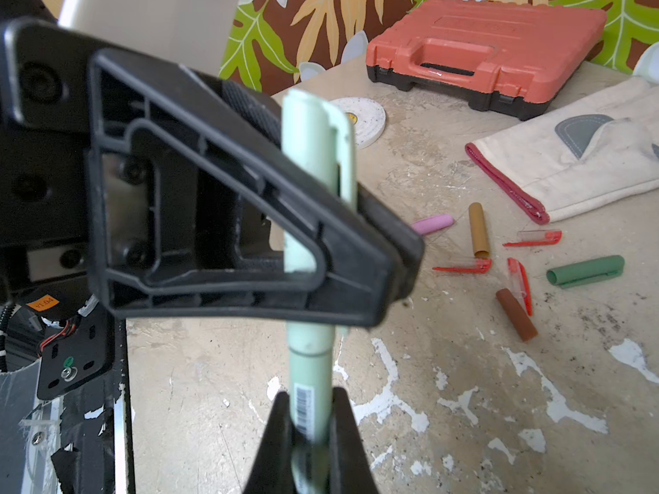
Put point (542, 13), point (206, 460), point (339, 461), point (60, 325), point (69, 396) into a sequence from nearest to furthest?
point (339, 461)
point (206, 460)
point (69, 396)
point (60, 325)
point (542, 13)

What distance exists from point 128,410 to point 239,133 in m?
0.302

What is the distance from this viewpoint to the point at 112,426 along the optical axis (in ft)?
0.806

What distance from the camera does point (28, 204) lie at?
6.5 centimetres

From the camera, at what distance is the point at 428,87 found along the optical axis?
1.557ft

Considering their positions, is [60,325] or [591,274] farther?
[60,325]

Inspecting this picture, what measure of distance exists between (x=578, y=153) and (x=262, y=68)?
49.7 cm

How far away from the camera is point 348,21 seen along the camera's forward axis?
22.64 inches

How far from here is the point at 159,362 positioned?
0.898ft

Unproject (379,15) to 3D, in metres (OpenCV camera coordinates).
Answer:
(0.099, -0.439, 0.603)

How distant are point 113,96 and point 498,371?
0.282m

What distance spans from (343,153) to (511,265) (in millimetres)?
276

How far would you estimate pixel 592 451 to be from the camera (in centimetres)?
21.1

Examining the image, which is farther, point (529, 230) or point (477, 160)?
point (477, 160)

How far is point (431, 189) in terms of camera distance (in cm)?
35.6

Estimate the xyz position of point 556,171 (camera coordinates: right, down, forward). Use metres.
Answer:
(0.238, -0.075, 0.335)

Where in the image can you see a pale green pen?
(309, 367)

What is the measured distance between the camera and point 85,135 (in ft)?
0.224
